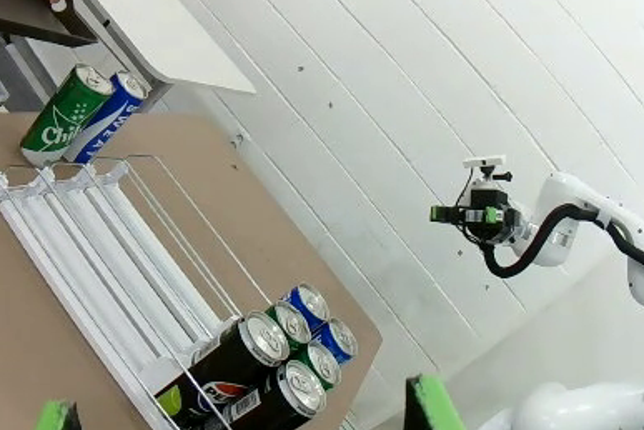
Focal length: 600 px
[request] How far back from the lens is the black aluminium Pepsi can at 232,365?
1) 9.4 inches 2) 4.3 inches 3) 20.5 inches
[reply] 3) 20.5 inches
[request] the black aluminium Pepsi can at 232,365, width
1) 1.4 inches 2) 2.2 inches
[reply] 2) 2.2 inches
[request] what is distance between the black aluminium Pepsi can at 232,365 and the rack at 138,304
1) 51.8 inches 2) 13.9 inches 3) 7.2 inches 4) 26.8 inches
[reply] 3) 7.2 inches
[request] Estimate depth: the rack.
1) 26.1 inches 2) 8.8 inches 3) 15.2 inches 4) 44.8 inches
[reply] 1) 26.1 inches
